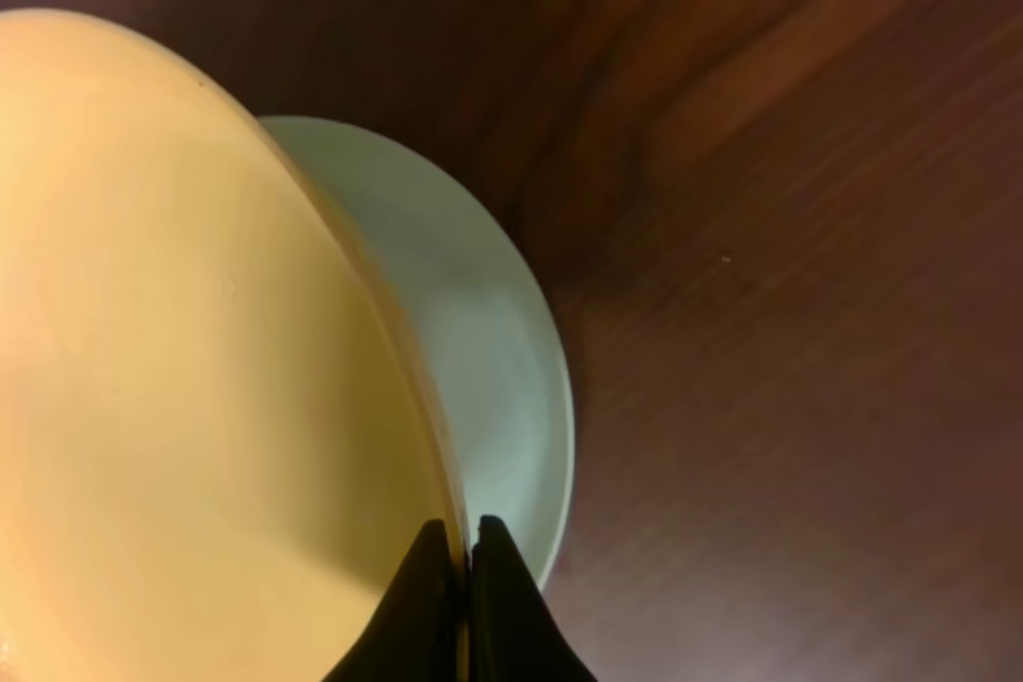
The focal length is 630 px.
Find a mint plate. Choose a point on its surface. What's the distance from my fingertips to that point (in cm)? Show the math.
Where the fingertips would meet: pixel (453, 573), depth ~ 9.5 cm
Mint plate: pixel (490, 347), depth ~ 17.8 cm
Ahead = object depth - fingertip depth = 17.8 - 9.5 = 8.3 cm
Right of the fingertips ~ 1.0 cm
Down from the fingertips ~ -3.4 cm
Total distance = sqrt(ahead**2 + right**2 + down**2) = sqrt(8.3**2 + 1.0**2 + (-3.4)**2) = 9.0 cm
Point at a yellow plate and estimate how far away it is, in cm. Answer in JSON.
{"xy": [114, 367], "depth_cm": 11.9}
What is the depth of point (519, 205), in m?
0.188
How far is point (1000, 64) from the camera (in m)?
0.155
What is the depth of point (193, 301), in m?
0.112
